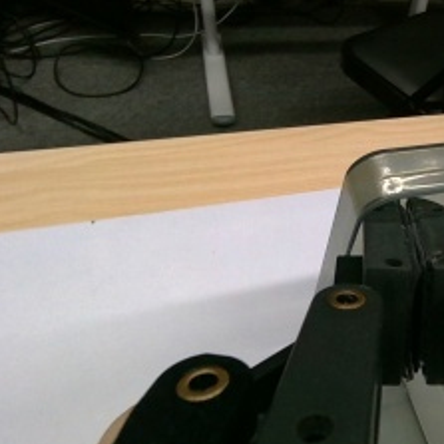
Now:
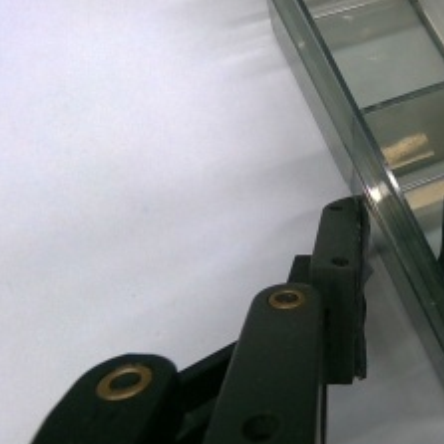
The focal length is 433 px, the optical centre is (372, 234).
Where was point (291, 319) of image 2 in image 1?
on the gripper
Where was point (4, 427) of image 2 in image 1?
out of view
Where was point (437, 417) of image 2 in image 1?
out of view
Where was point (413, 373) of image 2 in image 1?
out of view
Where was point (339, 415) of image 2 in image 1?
out of view
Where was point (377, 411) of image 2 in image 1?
out of view
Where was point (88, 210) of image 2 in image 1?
out of view
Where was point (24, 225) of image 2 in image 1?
out of view
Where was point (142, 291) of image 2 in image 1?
out of view
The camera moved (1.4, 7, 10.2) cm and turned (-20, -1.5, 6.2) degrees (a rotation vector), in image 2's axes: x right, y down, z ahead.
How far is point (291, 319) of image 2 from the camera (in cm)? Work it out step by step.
In image 1: it moves with the camera, so can't triangulate
Estimated depth ≈ 6.0 cm
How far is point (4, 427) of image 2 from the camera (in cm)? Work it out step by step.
In image 1: out of view, so can't triangulate
Estimated depth ≈ 9.2 cm
